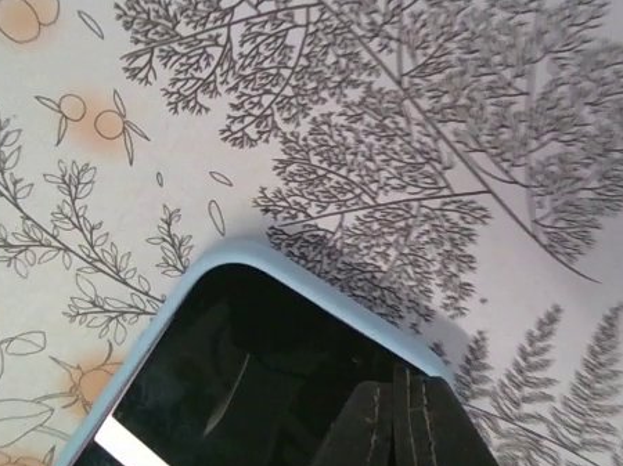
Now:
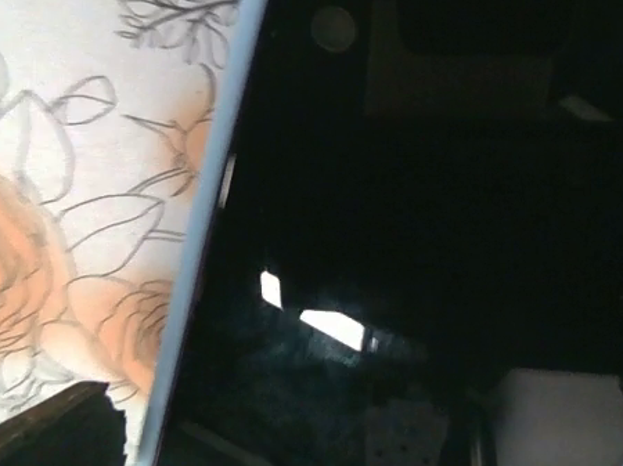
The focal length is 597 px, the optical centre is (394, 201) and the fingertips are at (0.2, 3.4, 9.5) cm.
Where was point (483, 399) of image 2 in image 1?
out of view
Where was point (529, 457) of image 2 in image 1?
out of view
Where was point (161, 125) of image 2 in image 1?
[70, 366]
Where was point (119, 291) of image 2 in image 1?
out of view
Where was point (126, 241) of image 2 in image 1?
[18, 429]
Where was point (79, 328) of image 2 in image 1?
out of view
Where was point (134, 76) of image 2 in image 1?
[63, 337]
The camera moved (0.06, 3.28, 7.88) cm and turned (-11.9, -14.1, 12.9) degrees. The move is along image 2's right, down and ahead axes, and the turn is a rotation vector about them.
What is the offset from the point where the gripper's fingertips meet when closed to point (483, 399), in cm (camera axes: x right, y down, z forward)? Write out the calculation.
In image 1: out of view, so can't triangulate
Depth by eye ≈ 9.6 cm
Right of the camera = (x - centre x) * depth / focal length = (483 - 394) * 9.6 / 597 = 1.4 cm
Down from the camera = (y - centre y) * depth / focal length = (399 - 201) * 9.6 / 597 = 3.2 cm
Offset = (right, down, depth) - fingertips = (1.4, 3.2, 9.6) - (0.2, 3.4, 9.5) = (1.2, -0.2, 0.1) cm
Between the fingers? yes
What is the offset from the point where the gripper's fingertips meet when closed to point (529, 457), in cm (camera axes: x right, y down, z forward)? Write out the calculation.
In image 1: out of view, so can't triangulate
Depth by eye ≈ 9.9 cm
Right of the camera = (x - centre x) * depth / focal length = (529 - 394) * 9.9 / 597 = 2.2 cm
Down from the camera = (y - centre y) * depth / focal length = (457 - 201) * 9.9 / 597 = 4.2 cm
Offset = (right, down, depth) - fingertips = (2.2, 4.2, 9.9) - (0.2, 3.4, 9.5) = (2.0, 0.8, 0.4) cm
Between the fingers? maybe
